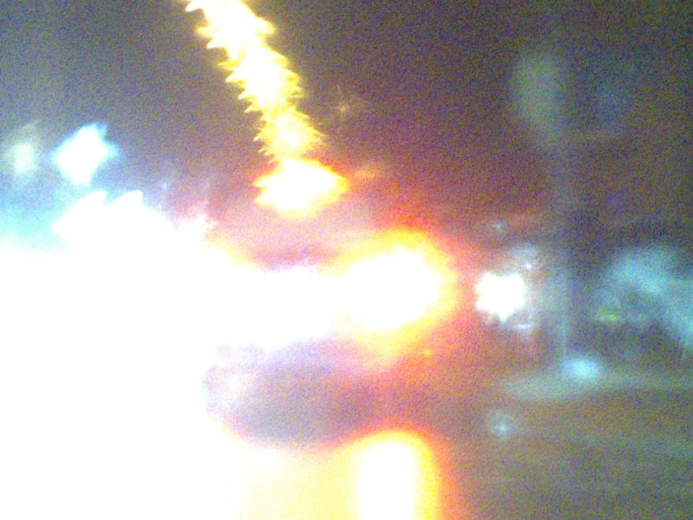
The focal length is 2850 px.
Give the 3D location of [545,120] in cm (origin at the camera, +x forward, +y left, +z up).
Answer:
(2635, -185, 128)

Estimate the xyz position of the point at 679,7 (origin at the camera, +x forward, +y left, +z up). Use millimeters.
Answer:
(59744, -6978, 5247)

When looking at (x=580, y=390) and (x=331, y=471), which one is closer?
(x=331, y=471)

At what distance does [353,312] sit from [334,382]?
1.94ft

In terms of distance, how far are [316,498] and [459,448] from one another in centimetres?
750

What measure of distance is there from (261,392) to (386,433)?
1.09m

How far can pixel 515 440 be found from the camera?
3124 cm

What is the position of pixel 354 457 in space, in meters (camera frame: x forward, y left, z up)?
(23.61, -0.06, -1.62)

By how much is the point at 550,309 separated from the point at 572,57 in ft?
14.3

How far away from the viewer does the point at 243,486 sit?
23599 mm

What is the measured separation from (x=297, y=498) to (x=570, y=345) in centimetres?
761

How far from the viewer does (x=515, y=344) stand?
31.0 m

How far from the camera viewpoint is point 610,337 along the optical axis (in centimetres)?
2718

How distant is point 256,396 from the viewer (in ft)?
77.2

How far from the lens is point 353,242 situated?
23.6m

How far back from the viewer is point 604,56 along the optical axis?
26.6 metres

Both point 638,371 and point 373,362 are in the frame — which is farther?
point 638,371

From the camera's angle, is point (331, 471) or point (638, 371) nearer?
point (331, 471)

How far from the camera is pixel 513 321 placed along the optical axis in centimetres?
3105

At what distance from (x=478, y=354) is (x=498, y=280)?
0.83 m

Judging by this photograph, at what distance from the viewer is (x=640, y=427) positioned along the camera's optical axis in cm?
2086
